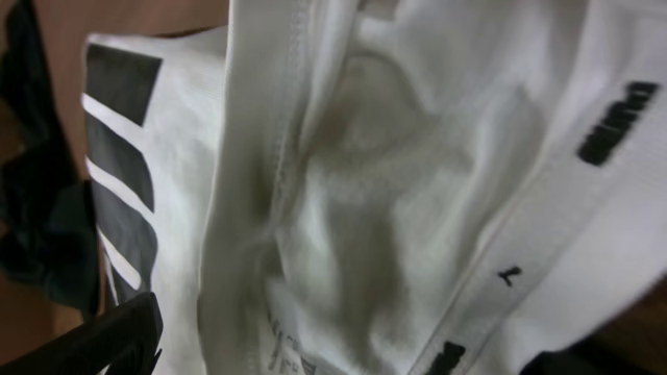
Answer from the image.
If the end effector travels 40 mm straight along where it's pointed, does it stop short of the white T-shirt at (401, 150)?
A: No B: Yes
A
Sideways adjustment for the white T-shirt?
A: right: 22 mm B: left: 22 mm
A
Is it an upward or downward move in the gripper's image to point at the white T-shirt?
A: down B: up
B
